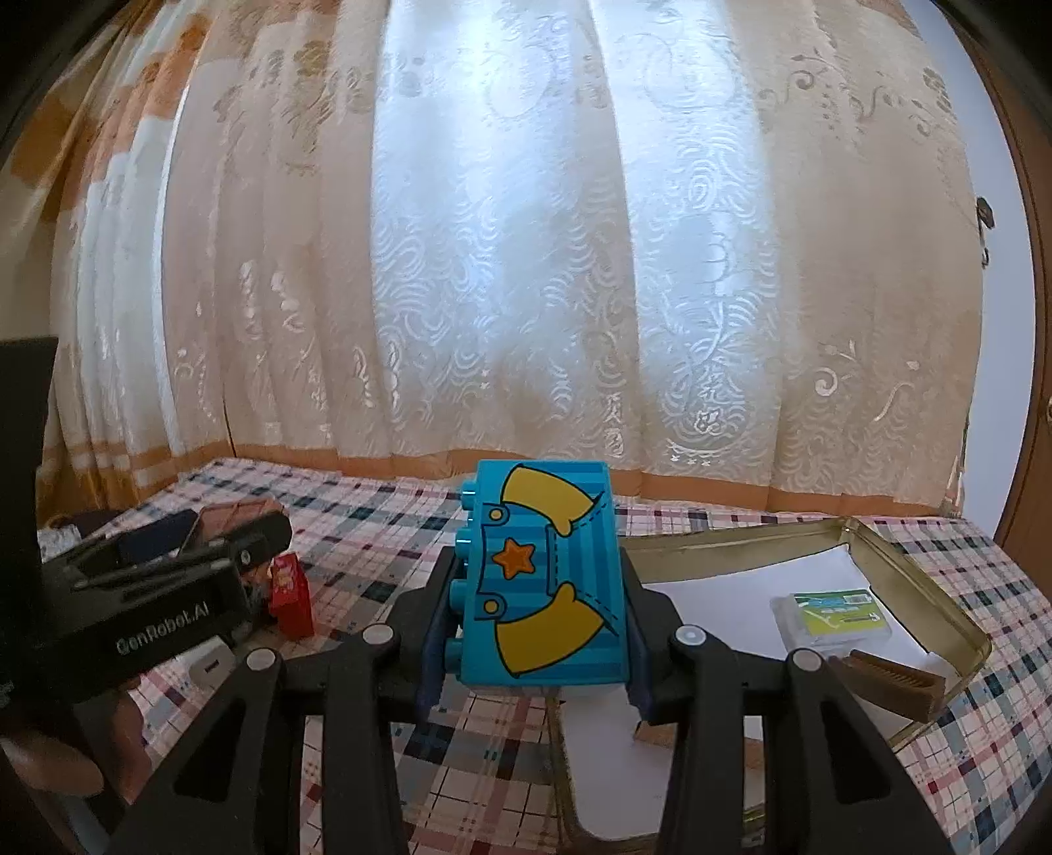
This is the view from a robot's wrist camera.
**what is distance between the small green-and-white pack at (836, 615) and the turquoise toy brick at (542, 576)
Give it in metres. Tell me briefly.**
Estimated: 0.237 m.

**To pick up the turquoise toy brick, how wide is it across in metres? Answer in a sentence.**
I'd say 0.039 m.

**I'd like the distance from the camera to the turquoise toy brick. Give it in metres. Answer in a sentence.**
The turquoise toy brick sits about 0.095 m away.

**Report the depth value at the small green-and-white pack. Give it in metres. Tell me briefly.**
Roughly 0.195 m.

